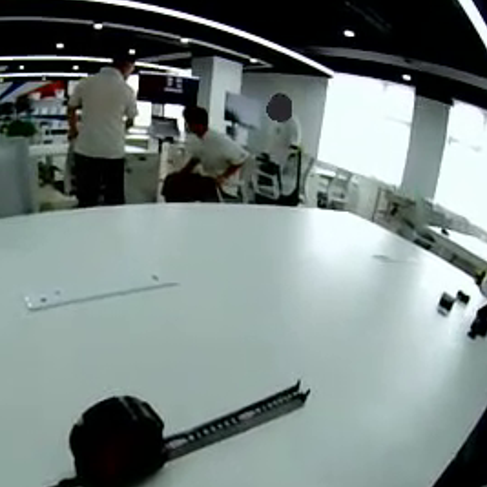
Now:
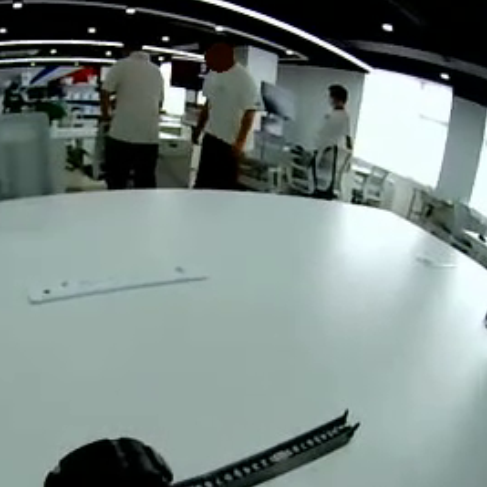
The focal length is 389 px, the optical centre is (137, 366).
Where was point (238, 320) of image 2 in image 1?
[207, 316]
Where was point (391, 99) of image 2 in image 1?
[354, 102]
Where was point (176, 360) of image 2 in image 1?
[158, 349]
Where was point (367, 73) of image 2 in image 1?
[330, 78]
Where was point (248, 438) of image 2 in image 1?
[221, 405]
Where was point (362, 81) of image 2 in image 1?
[325, 86]
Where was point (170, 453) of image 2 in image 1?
[159, 418]
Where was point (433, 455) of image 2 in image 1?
[381, 415]
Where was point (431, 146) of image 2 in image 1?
[394, 146]
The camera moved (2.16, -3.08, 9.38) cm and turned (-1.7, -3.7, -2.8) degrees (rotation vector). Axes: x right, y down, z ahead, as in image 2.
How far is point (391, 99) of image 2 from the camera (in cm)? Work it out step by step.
Match in image 1: (354, 102)
Lens distortion: too large to triangulate
Depth: about 376.7 cm
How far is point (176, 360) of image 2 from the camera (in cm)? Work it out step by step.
Match in image 1: (158, 349)
Lens distortion: small
With the camera's turn undone = (158, 349) rotated by (1.7, 3.7, 2.8) degrees = (184, 339)
Parallax in y = 339 - 360 = -21 px
Pixels from centre = 339 - 366 = -27 px
Depth = (focal length * move down - pixels from centre * move ahead) / parallax = (389 * (-3.08) - (-27) * 9.38) / (-21) = (-1198.12 - (-253.26)) / (-21) = -944.86 / (-21) = 45.0 cm
